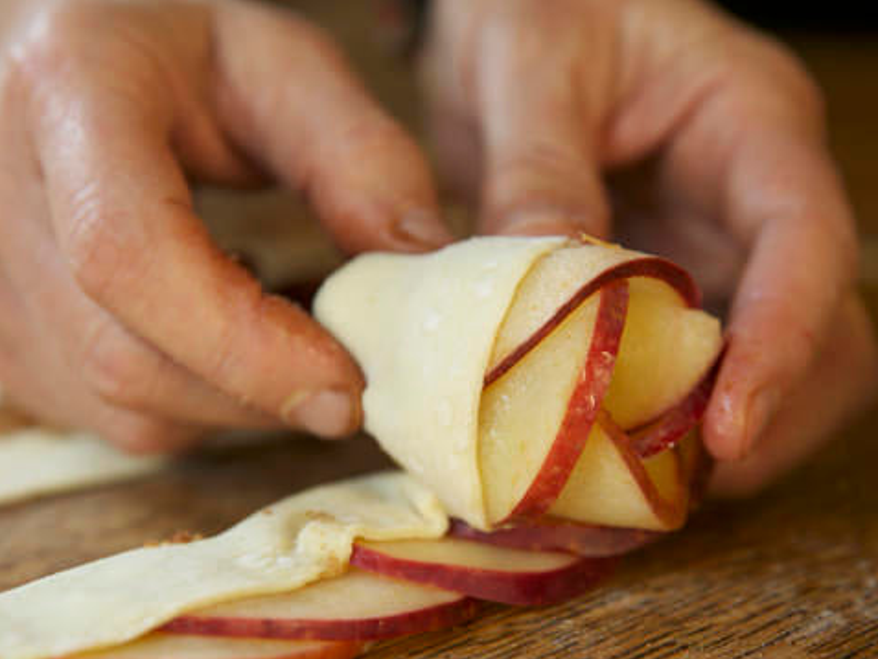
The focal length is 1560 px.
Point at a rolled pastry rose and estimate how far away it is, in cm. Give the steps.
Location: (532, 378)
Endpoints: (315, 308), (694, 426)
Apparent size = sqrt((694 - 315)^2 + (426 - 308)^2) = 397 px
Physical size ≈ 6.7 cm
Depth = focal length * physical size / apparent size = 1560 * 6.7 / 397 = 26.3 cm
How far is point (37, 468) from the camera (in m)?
0.322
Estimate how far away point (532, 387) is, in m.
0.258
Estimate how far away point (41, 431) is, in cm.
33.5
